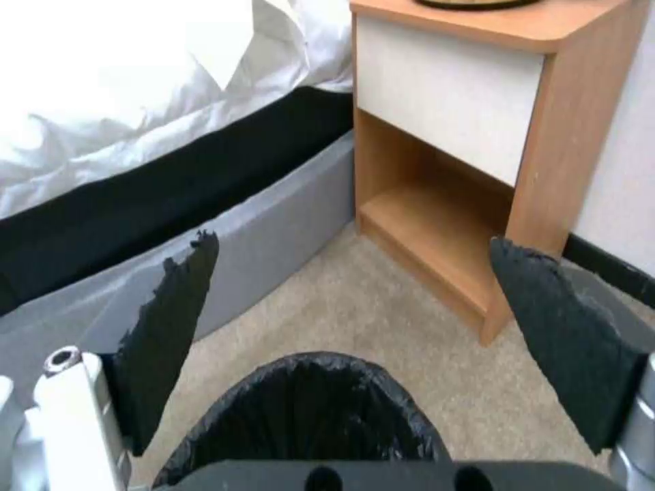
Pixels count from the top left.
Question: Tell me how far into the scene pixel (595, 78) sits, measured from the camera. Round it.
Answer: It's about 52 centimetres away.

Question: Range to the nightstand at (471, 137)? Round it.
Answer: It's roughly 54 centimetres from the lens.

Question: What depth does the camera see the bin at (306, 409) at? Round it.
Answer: That's 53 centimetres.

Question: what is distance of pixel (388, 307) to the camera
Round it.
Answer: Around 75 centimetres.

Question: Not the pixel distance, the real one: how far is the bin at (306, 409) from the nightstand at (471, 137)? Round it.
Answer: Close to 42 centimetres.

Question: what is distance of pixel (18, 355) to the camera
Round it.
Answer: 57 centimetres, roughly.

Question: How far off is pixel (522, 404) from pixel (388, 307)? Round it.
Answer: Close to 29 centimetres.

